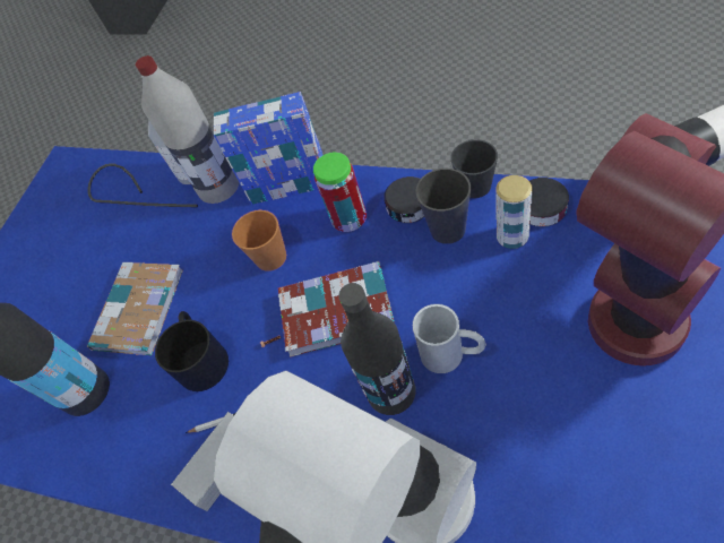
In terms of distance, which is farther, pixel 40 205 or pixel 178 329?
pixel 40 205

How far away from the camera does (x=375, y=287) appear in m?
1.01

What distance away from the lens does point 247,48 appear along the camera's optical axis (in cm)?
256.1

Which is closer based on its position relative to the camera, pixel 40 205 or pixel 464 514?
pixel 464 514

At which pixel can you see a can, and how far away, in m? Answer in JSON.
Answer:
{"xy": [548, 201], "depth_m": 1.027}

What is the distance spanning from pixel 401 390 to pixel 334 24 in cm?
206.2

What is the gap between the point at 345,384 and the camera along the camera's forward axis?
0.96m

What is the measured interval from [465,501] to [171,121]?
0.76m

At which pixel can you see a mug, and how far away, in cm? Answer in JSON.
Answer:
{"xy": [437, 330], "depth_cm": 95.5}

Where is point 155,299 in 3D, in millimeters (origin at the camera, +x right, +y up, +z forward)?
(-370, -50, 1097)

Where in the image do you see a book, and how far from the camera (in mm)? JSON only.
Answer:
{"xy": [322, 310], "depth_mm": 1011}

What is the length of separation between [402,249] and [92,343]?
56.7 cm

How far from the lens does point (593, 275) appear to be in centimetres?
97.8

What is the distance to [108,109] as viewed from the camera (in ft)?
8.27

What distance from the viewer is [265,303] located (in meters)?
1.07

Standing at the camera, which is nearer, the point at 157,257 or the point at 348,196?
the point at 348,196

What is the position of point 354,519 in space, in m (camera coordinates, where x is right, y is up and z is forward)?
(-0.005, -0.162, 0.399)

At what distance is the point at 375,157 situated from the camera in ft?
6.88

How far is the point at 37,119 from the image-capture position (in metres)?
2.57

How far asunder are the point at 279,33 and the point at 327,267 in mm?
1811
